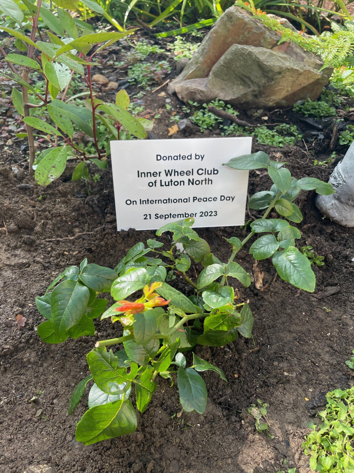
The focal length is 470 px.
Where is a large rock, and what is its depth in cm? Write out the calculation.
Pixel: (249, 66)
Opposite edges: (188, 62), (330, 73)
Span in the image = √((330 - 188)² + (73 - 62)²) = 142 px
True span ≈ 28.7 cm
Depth = focal length · true span / span in the image = 470 · 28.7 / 142 = 95.0 cm
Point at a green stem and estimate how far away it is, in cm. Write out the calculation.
Pixel: (252, 233)
Opposite edges: (221, 284), (280, 191)
Span in the image = √((280 - 221)² + (284 - 191)²) = 110 px
True span ≈ 16.0 cm
Depth = focal length · true span / span in the image = 470 · 16.0 / 110 = 68.4 cm
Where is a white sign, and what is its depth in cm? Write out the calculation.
Pixel: (178, 182)
Opposite edges: (113, 183), (247, 180)
Span in the image = √((247 - 113)² + (183 - 180)²) = 134 px
True span ≈ 20.8 cm
Depth = focal length · true span / span in the image = 470 · 20.8 / 134 = 73.0 cm
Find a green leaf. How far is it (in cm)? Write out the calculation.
Pixel: (106, 422)
Opposite edges: (75, 434), (135, 411)
Span in the image = √((135 - 75)² + (434 - 411)²) = 64 px
True span ≈ 7.0 cm
Depth = focal length · true span / span in the image = 470 · 7.0 / 64 = 51.4 cm
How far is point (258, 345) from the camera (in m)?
0.66
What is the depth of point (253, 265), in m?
0.74
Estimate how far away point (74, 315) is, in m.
0.52
